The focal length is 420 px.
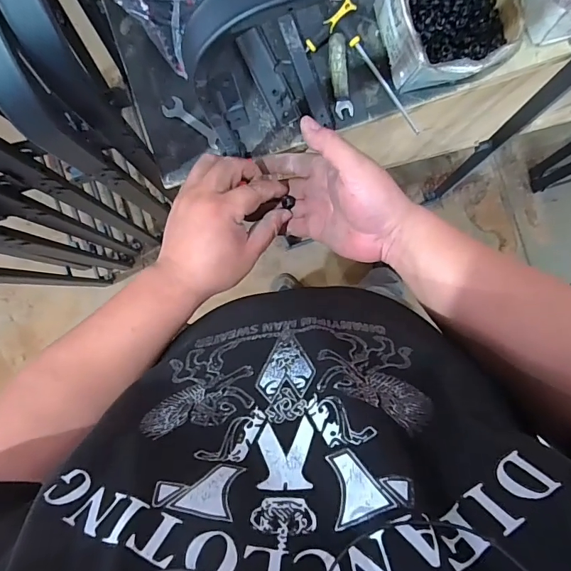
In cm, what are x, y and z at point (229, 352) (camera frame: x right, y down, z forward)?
(-4.1, 4.9, 30.5)

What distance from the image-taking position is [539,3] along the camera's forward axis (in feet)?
1.734

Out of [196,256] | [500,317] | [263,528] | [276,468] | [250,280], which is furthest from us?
[250,280]

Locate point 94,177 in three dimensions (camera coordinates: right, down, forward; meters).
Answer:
(-0.222, -0.126, 0.482)

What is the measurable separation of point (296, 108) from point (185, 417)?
0.468m

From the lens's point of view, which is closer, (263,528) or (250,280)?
(263,528)

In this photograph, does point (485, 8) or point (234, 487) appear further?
point (485, 8)

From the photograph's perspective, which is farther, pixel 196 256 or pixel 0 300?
pixel 0 300

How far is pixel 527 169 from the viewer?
1424 millimetres

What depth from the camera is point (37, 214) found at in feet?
1.796

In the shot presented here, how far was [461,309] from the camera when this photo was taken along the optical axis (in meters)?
0.346

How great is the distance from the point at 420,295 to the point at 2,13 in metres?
0.383

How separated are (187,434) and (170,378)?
66 millimetres

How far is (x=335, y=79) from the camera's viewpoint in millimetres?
568

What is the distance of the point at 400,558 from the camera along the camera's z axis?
6.43 inches

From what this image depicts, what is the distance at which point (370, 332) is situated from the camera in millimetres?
310

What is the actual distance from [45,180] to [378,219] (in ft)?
1.290

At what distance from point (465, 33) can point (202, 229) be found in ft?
1.512

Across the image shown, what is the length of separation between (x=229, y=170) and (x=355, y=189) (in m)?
0.118

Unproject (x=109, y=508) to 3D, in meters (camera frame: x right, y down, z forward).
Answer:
(-0.081, 0.103, 0.193)

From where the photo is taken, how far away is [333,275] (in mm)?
1378

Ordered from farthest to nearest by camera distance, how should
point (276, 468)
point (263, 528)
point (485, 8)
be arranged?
1. point (485, 8)
2. point (276, 468)
3. point (263, 528)

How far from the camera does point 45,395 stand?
32.2cm
